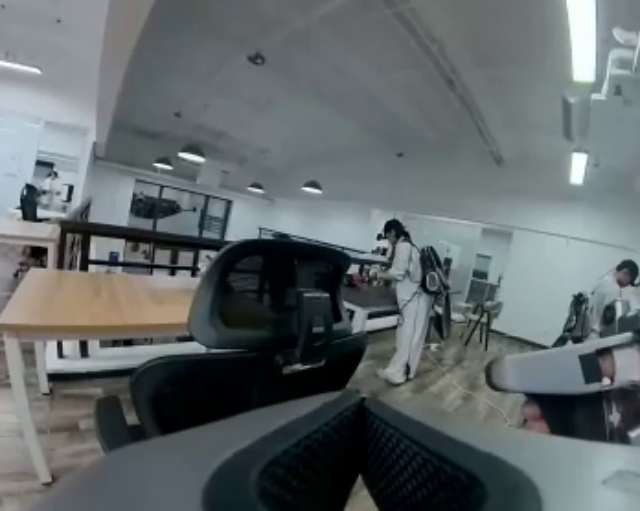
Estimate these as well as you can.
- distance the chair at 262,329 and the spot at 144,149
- 8.17 metres
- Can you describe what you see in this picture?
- I see a bright indoor workspace with a black office chair beside a wooden-topped table, people in light clothing working further back, and lamps on the ceiling.
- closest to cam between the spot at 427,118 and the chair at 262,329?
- the chair at 262,329
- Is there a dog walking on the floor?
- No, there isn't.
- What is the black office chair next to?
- It is next to the table with the wooden top.
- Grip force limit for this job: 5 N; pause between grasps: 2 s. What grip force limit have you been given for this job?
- The grip force limit is 5 N.
